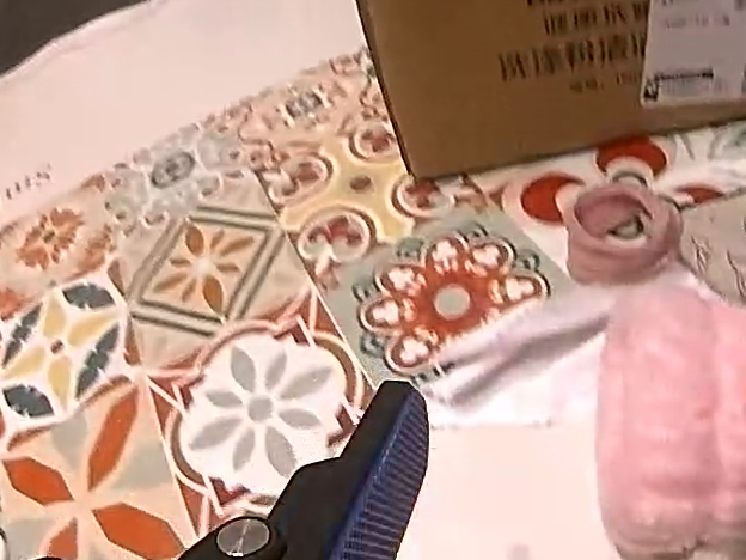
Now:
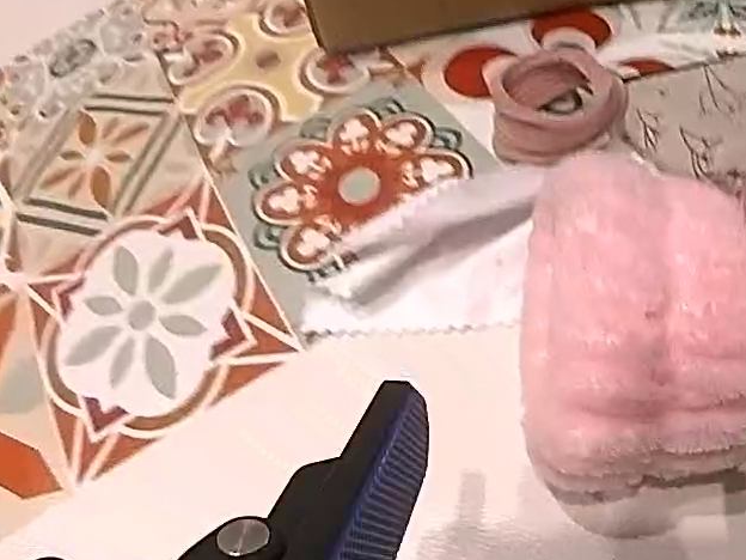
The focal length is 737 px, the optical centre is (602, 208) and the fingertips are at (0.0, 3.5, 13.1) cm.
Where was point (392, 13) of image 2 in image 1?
[475, 148]
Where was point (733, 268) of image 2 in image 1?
out of view
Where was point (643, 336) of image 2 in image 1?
[696, 431]
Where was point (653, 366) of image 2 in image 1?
[704, 454]
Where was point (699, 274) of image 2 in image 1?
[740, 381]
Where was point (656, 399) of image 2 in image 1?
[707, 479]
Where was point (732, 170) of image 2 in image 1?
out of view
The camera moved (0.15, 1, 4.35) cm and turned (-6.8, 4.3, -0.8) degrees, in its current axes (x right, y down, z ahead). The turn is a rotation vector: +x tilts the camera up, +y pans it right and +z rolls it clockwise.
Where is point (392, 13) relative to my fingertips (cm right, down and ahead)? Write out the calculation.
In image 1: (475, 148)
Lens distortion: too large to triangulate
Depth ≈ 28.4 cm
Right of the camera ≈ -8.5 cm
Down from the camera ≈ -7.9 cm
From the fingertips = (right, down, depth) - fingertips = (-8.5, -7.9, 28.4) - (0.0, 3.5, 13.1) = (-8.5, -11.4, 15.3) cm
Between the fingers? no
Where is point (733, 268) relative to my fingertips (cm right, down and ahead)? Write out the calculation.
In image 1: out of view, so can't triangulate
Depth ≈ 15.8 cm
Right of the camera = (x - centre x) · depth / focal length = (733 - 602) · 15.8 / 737 = 2.8 cm
Down from the camera = (y - centre y) · depth / focal length = (268 - 208) · 15.8 / 737 = 1.3 cm
From the fingertips = (right, down, depth) - fingertips = (2.8, 1.3, 15.8) - (0.0, 3.5, 13.1) = (2.8, -2.2, 2.7) cm
Between the fingers? no
